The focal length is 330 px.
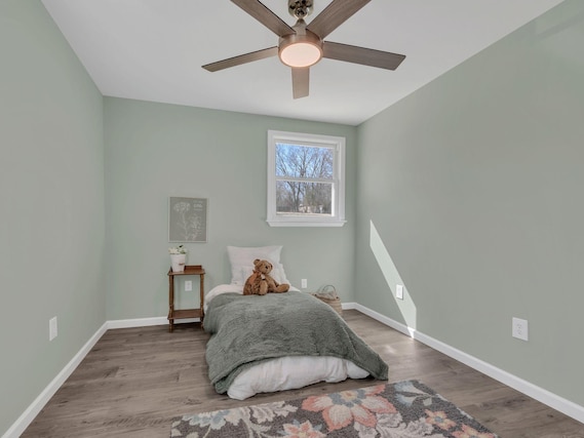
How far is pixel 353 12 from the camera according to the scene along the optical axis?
5.41 ft

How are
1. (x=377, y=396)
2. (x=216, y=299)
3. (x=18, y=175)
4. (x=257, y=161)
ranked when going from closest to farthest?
(x=18, y=175) < (x=377, y=396) < (x=216, y=299) < (x=257, y=161)

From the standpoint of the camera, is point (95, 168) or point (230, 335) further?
point (95, 168)

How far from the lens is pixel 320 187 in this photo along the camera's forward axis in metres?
4.50

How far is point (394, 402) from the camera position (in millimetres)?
2110

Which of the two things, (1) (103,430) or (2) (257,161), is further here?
(2) (257,161)

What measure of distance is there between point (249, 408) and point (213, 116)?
10.4 ft

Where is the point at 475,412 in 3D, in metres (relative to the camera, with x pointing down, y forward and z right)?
(1.19, 2.01, 1.13)

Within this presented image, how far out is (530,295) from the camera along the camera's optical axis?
2.23 m

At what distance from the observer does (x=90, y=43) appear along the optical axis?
2591mm

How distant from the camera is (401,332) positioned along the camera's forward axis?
3.52 meters

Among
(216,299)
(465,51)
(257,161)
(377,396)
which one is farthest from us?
(257,161)

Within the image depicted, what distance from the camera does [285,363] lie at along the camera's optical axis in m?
2.29

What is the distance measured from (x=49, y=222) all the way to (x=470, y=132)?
3.22 m

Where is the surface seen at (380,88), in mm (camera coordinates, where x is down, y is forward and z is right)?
(-1317, 3320, 894)

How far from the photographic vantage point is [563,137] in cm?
202

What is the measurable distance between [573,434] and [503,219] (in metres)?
1.35

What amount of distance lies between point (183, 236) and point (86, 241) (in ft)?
3.38

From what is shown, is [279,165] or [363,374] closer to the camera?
[363,374]

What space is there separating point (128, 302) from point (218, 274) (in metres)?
1.00

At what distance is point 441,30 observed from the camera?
2306 mm

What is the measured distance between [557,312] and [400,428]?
4.08 feet

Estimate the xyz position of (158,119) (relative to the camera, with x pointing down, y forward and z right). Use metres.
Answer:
(-1.14, 3.81, -1.52)
